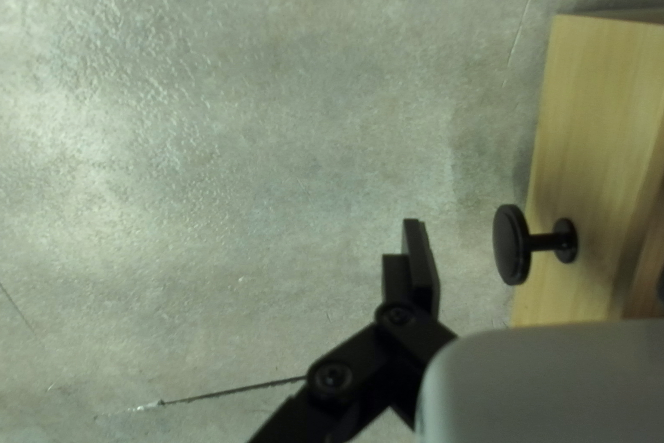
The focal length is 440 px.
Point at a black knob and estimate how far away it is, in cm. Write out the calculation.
Pixel: (516, 243)
Edges: (493, 244), (577, 244)
Apparent size = 577 - 493 = 84 px
True size ~ 3.0 cm
Depth = focal length * true size / apparent size = 440 * 3.0 / 84 = 15.7 cm
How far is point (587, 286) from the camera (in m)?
0.154
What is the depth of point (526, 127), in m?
0.191
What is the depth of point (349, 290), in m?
0.222
